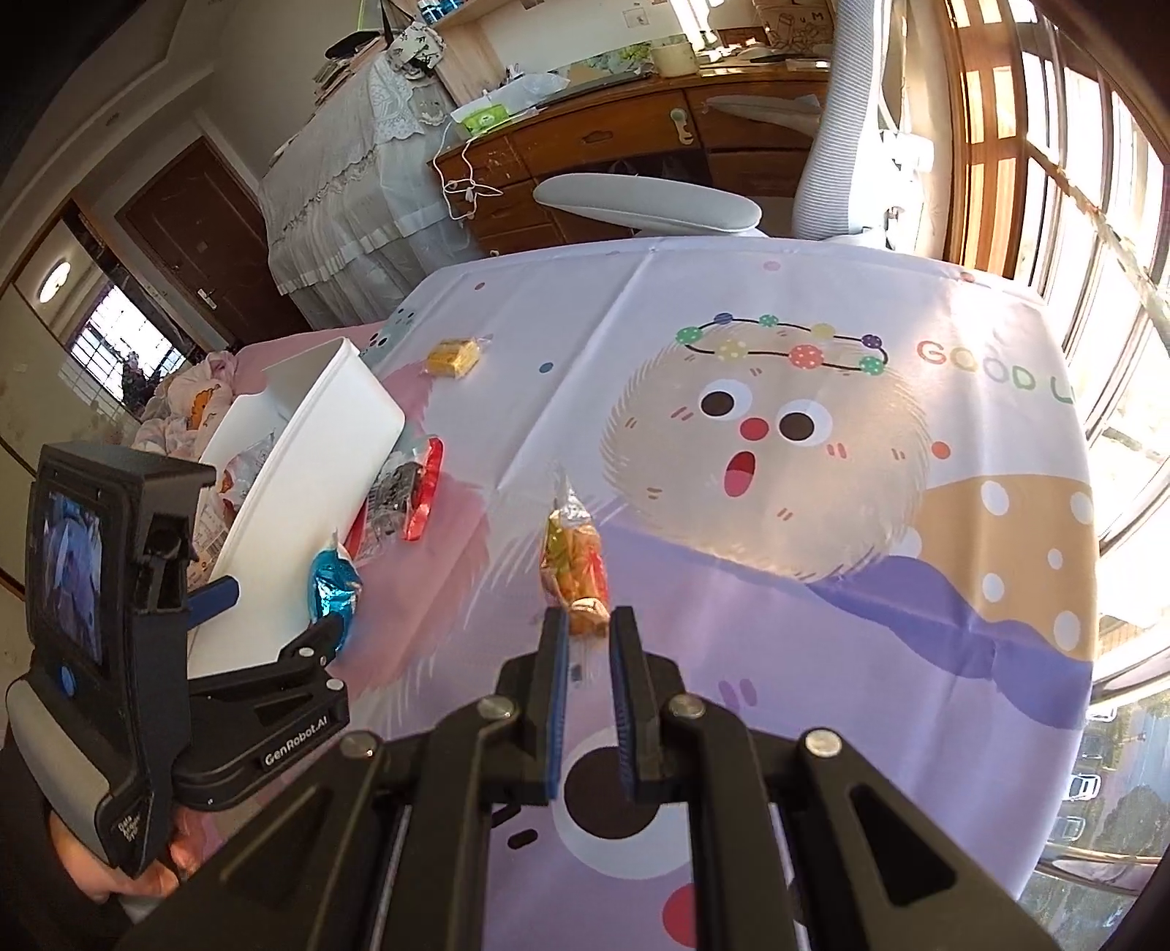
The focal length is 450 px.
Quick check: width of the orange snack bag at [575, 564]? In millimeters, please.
~21 mm.
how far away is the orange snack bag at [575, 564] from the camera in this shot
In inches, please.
~5.6 in.
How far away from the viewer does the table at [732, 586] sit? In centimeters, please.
~17.8 cm.
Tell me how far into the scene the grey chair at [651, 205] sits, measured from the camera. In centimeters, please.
~33.7 cm.
